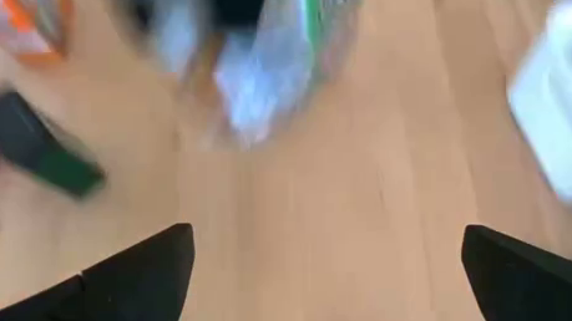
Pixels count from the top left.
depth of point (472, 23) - 37.4 cm
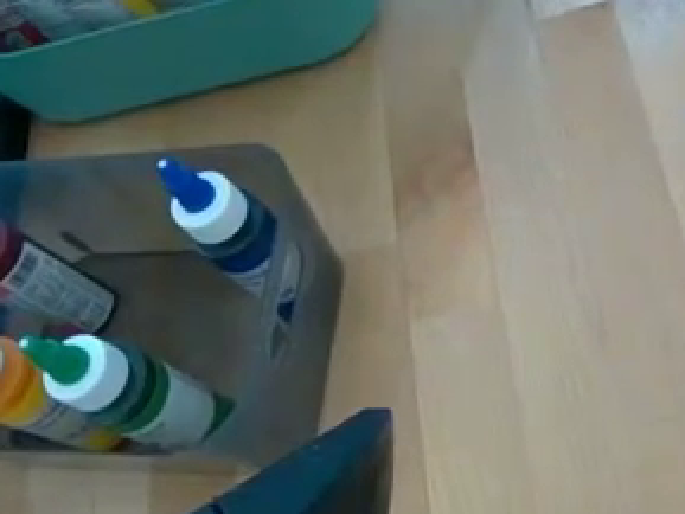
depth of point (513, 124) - 41.5 cm
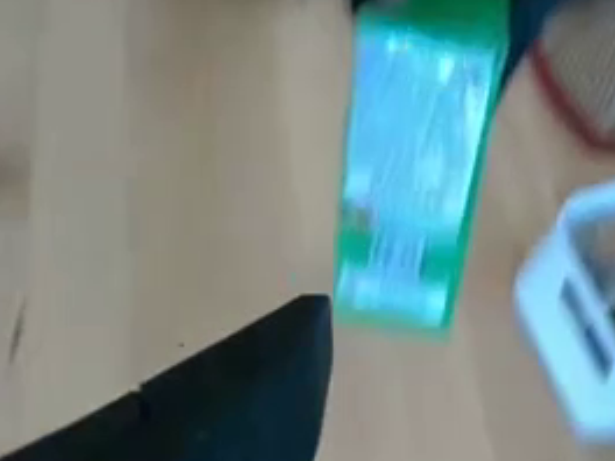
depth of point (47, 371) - 40.3 cm
